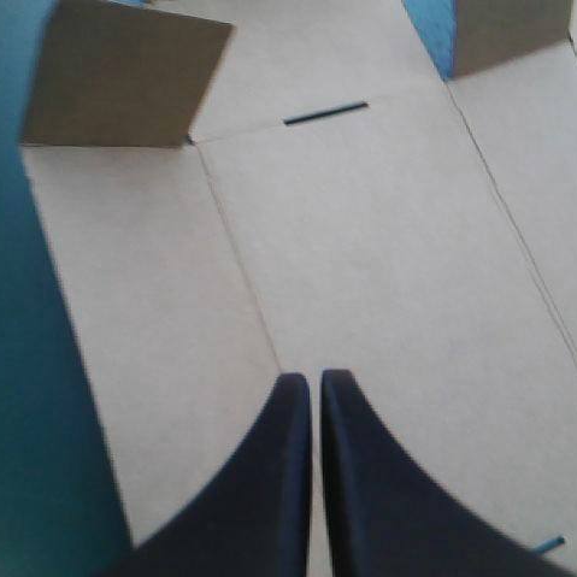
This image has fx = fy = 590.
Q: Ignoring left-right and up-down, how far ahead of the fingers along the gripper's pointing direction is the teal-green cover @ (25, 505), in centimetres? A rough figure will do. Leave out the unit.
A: 13
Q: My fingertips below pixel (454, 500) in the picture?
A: no
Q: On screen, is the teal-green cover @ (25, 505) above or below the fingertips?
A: below
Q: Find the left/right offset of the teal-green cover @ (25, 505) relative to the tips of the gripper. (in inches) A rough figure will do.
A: left by 5
